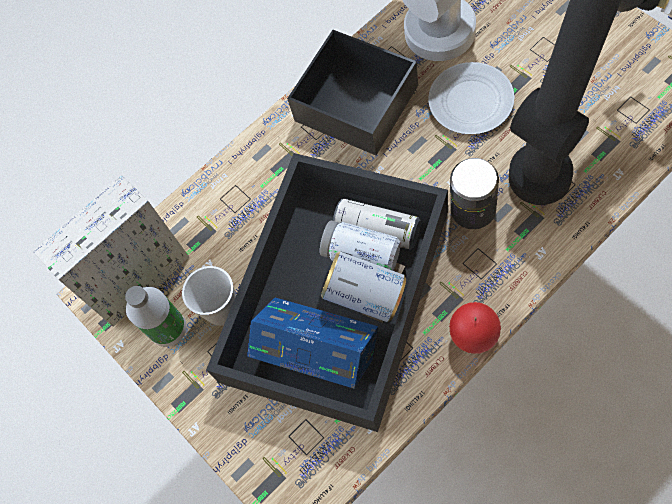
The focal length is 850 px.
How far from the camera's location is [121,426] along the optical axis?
6.603 ft

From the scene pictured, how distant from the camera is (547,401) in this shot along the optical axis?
1901 mm

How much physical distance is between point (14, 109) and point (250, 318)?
1.435m

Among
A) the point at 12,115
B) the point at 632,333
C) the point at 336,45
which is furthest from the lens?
the point at 12,115

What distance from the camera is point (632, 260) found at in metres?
2.008

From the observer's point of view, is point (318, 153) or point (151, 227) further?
point (318, 153)

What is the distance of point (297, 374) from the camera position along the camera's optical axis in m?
1.304

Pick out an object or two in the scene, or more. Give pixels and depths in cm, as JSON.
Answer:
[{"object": "box", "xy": [112, 250], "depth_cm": 124.1}, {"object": "can", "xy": [364, 287], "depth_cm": 121.2}]

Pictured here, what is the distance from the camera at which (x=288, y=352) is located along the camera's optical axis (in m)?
1.233

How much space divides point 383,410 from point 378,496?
27.06 inches

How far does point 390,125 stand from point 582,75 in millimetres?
403

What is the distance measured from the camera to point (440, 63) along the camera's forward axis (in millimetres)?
1503

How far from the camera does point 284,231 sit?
4.580 ft

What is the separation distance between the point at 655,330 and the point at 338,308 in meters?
0.949

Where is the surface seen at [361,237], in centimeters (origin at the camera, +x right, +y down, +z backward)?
(3.8, -2.2, -126.9)

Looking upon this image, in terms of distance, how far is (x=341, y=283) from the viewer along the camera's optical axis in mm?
1212

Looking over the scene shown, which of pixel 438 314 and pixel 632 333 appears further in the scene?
pixel 632 333

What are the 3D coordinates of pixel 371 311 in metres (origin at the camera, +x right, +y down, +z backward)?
(0.052, 0.086, -1.226)
